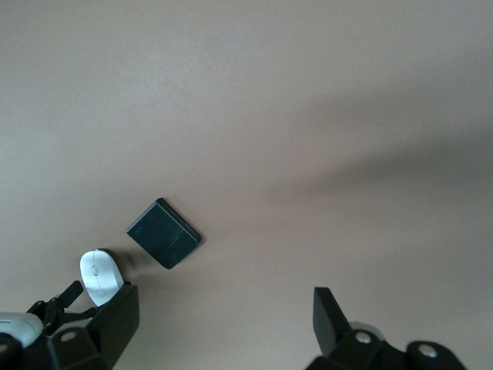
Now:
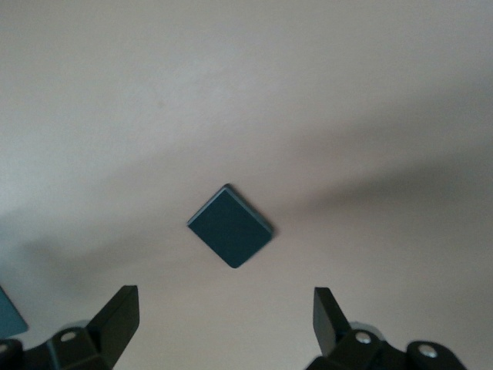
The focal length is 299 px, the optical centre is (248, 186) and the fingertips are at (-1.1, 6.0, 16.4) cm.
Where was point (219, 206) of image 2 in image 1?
[152, 218]
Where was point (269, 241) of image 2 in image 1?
[197, 246]
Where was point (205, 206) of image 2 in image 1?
[140, 217]
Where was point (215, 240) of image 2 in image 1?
[150, 246]
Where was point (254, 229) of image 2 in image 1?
[183, 237]
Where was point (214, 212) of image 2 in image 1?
[148, 222]
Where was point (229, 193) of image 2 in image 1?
[160, 206]
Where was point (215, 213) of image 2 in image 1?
[149, 223]
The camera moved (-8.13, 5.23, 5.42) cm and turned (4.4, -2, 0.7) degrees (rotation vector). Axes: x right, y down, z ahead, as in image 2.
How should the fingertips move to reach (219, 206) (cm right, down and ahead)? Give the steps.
In image 1: (152, 218)
Lens distortion: small
With the camera's turn undone = (152, 218) rotated by (-4.4, 2, -0.7) degrees = (163, 242)
Disparity in x = 163 - 219 = -56 px
Pixels from centre = 163 - 248 = -85 px
Depth = (focal length * move right - pixels from centre * move ahead) / disparity = (299 * (-8.13) - (-85) * 5.42) / (-56) = (-2430.87 - (-460.7)) / (-56) = -1970.17 / (-56) = 35.2 cm
Right of the camera = (x - centre x) * depth / focal length = (219 - 248) * 35.2 / 299 = -3.4 cm
Down from the camera = (y - centre y) * depth / focal length = (206 - 186) * 35.2 / 299 = 2.4 cm
Offset = (right, down, depth) - fingertips = (-3.4, 2.4, 35.2) - (-1.1, 6.0, 16.4) = (-2.3, -3.6, 18.8) cm
If I closed now, would that point be between the fingertips? no
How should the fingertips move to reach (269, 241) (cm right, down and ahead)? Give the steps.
In image 1: (197, 246)
Lens distortion: small
With the camera's turn undone = (197, 246) rotated by (-4.4, 2, -0.7) degrees = (208, 270)
Disparity in x = 208 - 269 = -61 px
Pixels from centre = 208 - 248 = -40 px
Depth = (focal length * move right - pixels from centre * move ahead) / disparity = (299 * (-8.13) - (-40) * 5.42) / (-61) = (-2430.87 - (-216.8)) / (-61) = -2214.07 / (-61) = 36.3 cm
Right of the camera = (x - centre x) * depth / focal length = (269 - 248) * 36.3 / 299 = 2.5 cm
Down from the camera = (y - centre y) * depth / focal length = (241 - 186) * 36.3 / 299 = 6.7 cm
Offset = (right, down, depth) - fingertips = (2.5, 6.7, 36.3) - (-1.1, 6.0, 16.4) = (3.6, 0.7, 19.9) cm
If I closed now, would that point be between the fingertips? no
